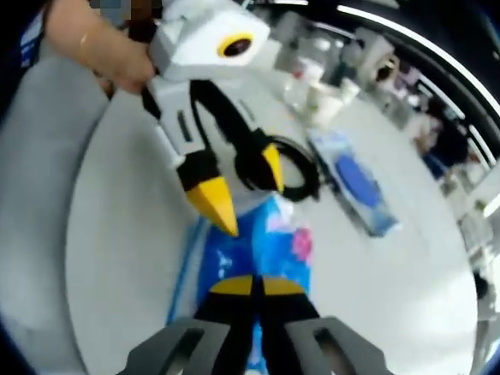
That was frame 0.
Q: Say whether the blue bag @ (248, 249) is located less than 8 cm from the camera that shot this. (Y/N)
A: N
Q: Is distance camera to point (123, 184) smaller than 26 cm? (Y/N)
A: Y
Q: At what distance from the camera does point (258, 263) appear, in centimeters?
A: 11.6 cm
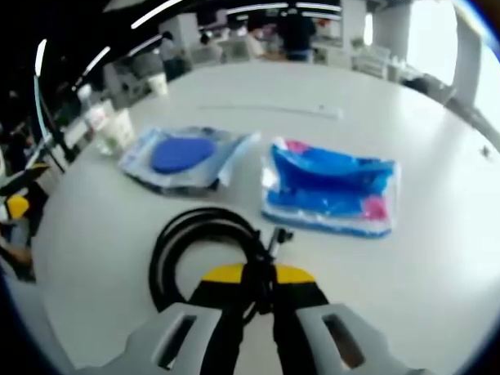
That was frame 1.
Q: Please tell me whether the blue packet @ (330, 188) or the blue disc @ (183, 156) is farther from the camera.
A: the blue disc
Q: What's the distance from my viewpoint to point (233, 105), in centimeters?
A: 33.6 cm
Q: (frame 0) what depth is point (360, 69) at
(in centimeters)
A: 239.9 cm
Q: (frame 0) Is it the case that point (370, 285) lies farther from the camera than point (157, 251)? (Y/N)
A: Y
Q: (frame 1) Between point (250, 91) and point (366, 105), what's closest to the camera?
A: point (366, 105)
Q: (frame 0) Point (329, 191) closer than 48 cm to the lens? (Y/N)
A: Y
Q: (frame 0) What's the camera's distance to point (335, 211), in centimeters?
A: 22.1 cm
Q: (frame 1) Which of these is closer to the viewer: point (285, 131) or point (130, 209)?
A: point (130, 209)
